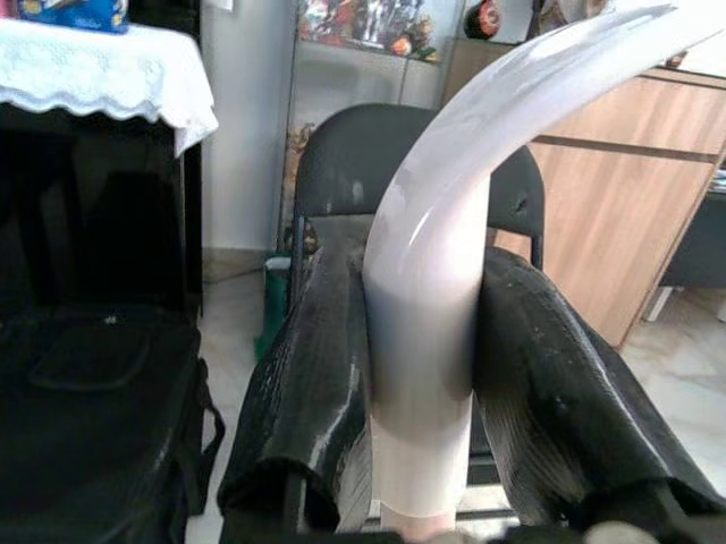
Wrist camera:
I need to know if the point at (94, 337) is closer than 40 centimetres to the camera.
No.
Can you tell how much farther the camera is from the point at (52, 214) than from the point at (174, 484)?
That's about 15.1 centimetres.
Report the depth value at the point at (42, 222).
It's 88.4 centimetres away.
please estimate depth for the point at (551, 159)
Roughly 102.9 centimetres.
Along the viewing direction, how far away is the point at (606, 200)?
The depth is 111.8 centimetres.
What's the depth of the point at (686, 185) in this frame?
115.1 centimetres from the camera.
